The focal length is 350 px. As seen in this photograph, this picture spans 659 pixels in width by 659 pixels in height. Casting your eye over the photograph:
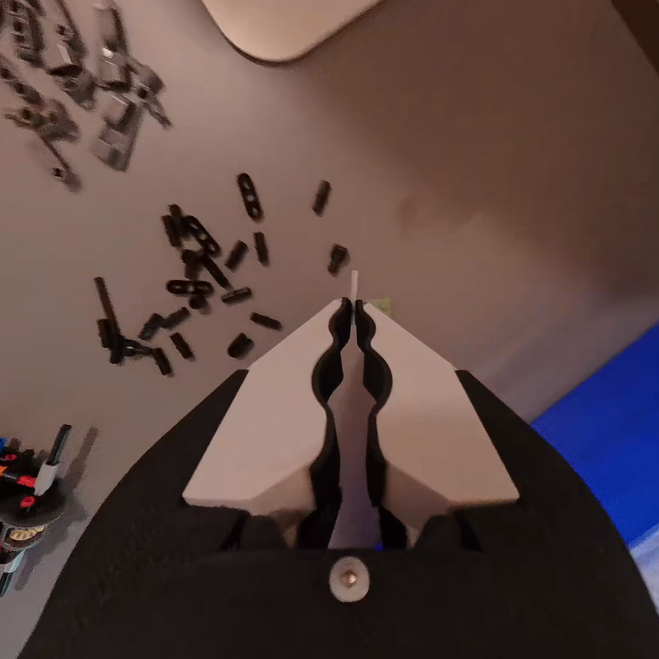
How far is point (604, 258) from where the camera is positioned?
0.675 ft

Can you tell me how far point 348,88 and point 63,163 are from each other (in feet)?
0.50

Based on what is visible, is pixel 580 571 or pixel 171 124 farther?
pixel 171 124

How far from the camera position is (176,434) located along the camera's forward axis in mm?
78

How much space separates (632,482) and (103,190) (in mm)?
291

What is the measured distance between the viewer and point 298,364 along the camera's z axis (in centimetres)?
9.7

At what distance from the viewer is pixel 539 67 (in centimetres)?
18.8

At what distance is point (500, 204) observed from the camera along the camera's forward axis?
200 millimetres

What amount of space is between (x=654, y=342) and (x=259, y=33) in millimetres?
282

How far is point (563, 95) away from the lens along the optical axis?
0.624 ft

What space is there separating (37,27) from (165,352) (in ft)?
0.54

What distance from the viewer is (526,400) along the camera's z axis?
220mm

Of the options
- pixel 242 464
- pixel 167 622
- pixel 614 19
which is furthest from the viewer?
pixel 614 19

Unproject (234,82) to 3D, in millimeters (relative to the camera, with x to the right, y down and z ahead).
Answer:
(-48, -126, 187)

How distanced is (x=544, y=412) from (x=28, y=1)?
0.35m

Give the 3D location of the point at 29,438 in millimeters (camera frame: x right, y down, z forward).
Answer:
(-174, 65, 216)

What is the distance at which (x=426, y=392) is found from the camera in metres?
0.09

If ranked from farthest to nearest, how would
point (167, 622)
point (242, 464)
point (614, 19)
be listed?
1. point (614, 19)
2. point (242, 464)
3. point (167, 622)

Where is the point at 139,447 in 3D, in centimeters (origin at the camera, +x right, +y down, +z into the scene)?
(-11.4, 7.2, 21.9)

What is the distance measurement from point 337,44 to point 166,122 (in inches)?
3.83

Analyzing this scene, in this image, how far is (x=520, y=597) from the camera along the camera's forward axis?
0.04 m

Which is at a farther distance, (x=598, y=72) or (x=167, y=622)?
(x=598, y=72)
